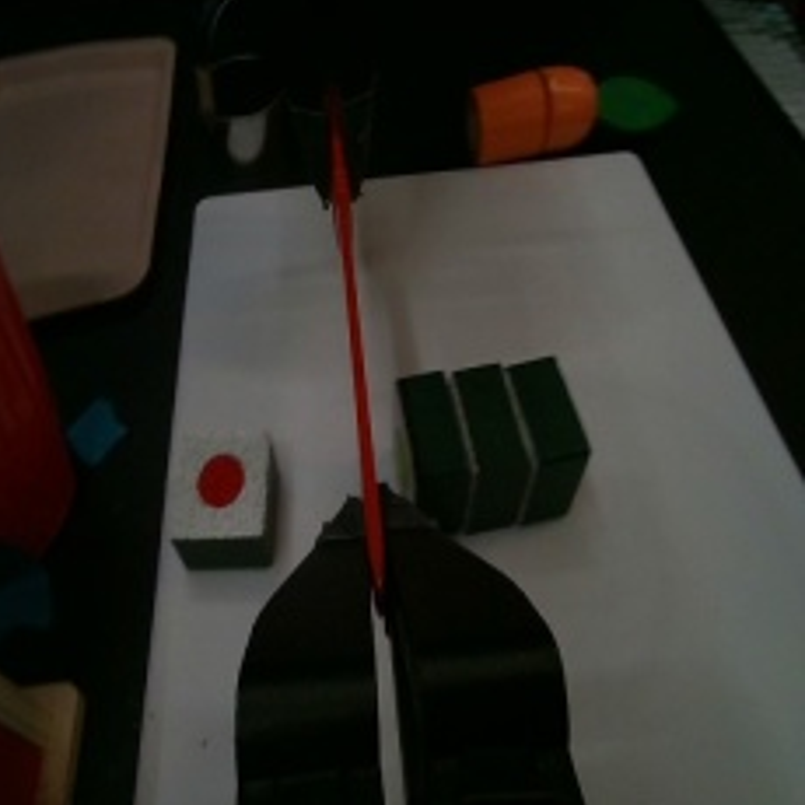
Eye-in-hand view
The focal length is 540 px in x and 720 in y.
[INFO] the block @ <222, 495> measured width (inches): 1.6
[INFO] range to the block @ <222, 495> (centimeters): 20.3
